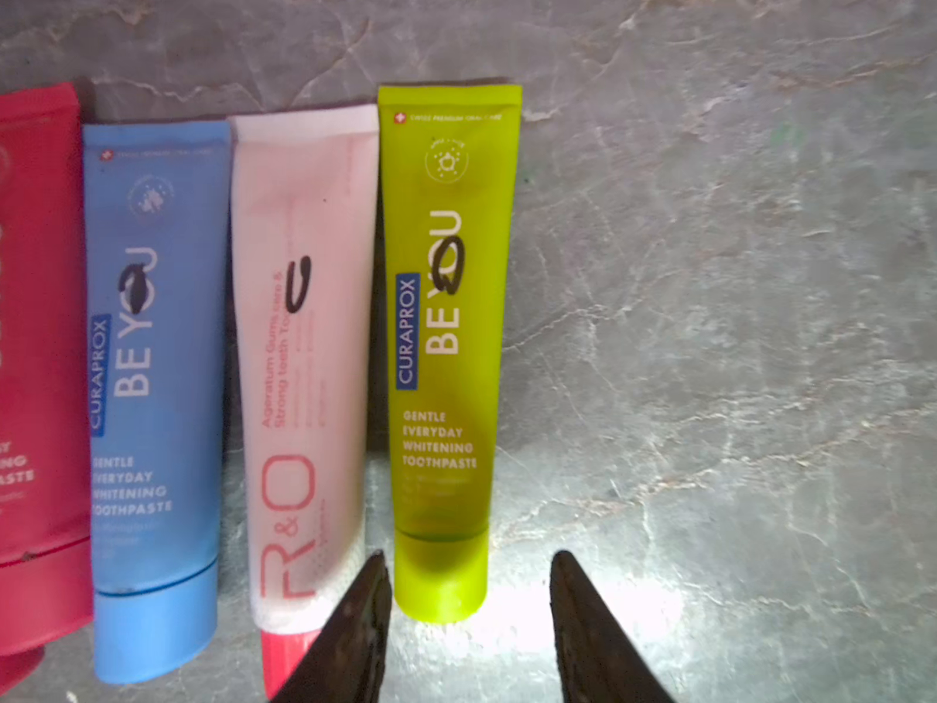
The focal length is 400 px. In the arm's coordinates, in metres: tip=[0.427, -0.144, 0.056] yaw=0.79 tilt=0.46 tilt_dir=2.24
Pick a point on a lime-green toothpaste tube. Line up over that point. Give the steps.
Lime-green toothpaste tube: pixel (448, 128)
Where the gripper would land: (467, 538)
Offset right in the image ≈ -0.005 m
Offset up in the image ≈ 0.115 m
Image right, in the arm's axes = (cos(yaw), sin(yaw)) = (cos(0.79), sin(0.79)) = (0.704, 0.710)
Image up, in the arm's axes = (-sin(yaw), cos(yaw)) = (-0.710, 0.704)
Move = offset right * image right + offset up * image up = -0.005 * (0.704, 0.710) + 0.115 * (-0.710, 0.704) = (-0.085, 0.077) m
Target = tip + move = (0.427, -0.144) + (-0.085, 0.077) = (0.342, -0.067) m
Distance to move = sqrt((-0.085)^2 + 0.077^2) = 0.115 m
Lined up before the move (within 0.02 m)? 0.115 >= 0.02, so no
